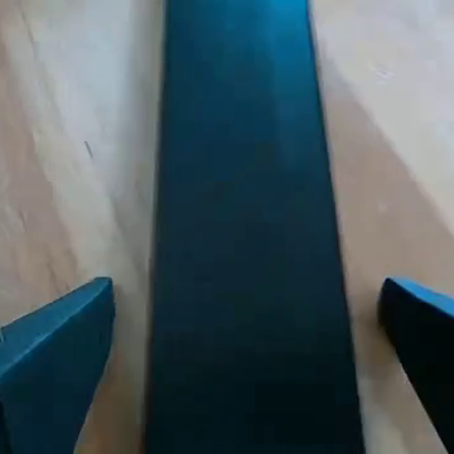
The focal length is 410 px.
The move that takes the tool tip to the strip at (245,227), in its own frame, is 3 mm left, 16 mm up and 10 mm forward.
